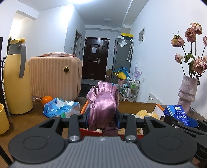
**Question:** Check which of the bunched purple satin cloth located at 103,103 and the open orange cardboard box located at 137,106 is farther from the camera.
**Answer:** open orange cardboard box

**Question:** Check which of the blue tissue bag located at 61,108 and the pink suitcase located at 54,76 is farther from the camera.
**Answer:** pink suitcase

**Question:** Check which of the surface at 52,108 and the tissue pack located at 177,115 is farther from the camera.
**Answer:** surface at 52,108

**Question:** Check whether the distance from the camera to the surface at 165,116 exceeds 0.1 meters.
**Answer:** yep

